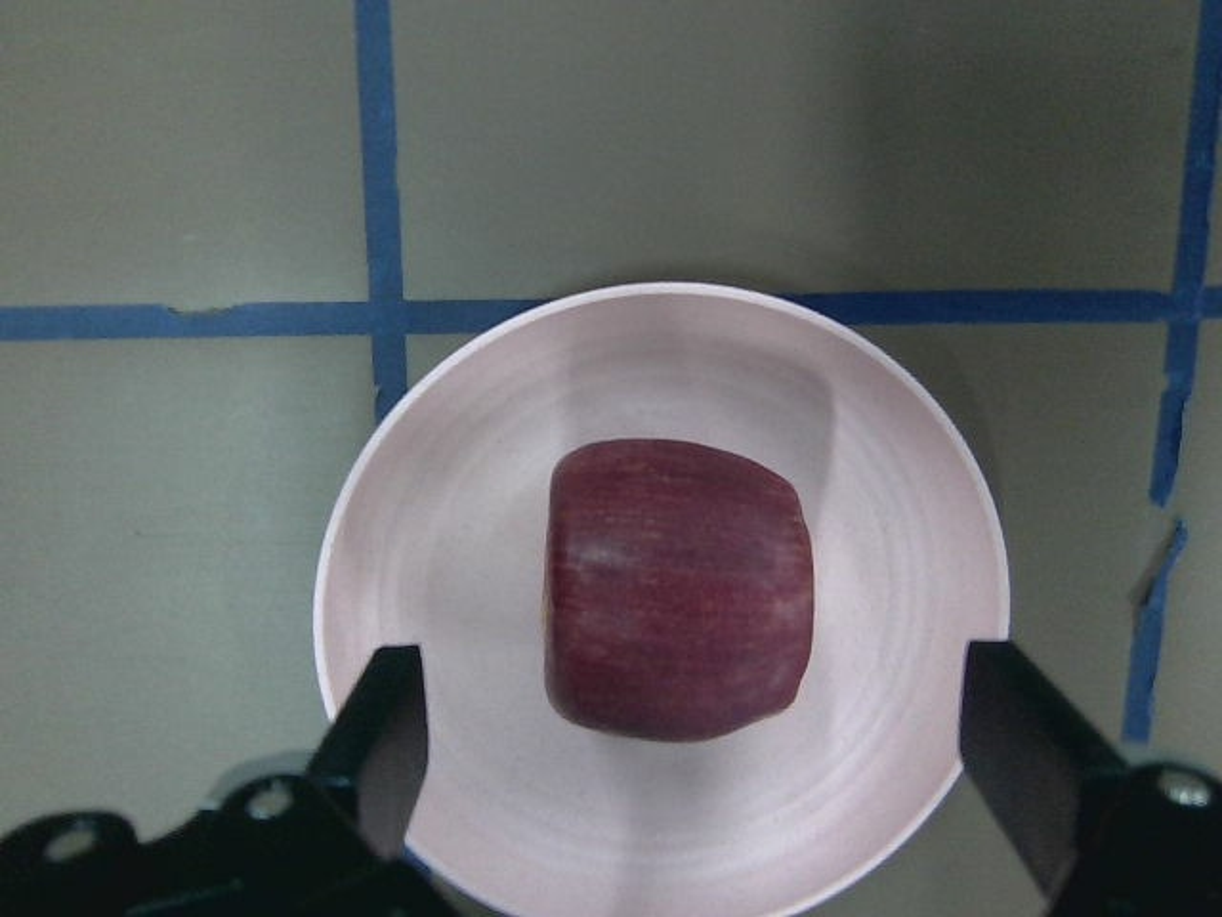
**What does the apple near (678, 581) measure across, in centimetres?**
About 6.0 centimetres.

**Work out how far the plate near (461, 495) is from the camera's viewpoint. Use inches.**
About 10.3 inches.

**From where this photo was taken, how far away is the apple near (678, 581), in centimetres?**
About 19.6 centimetres.

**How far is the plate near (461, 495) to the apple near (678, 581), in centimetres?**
About 8.9 centimetres.

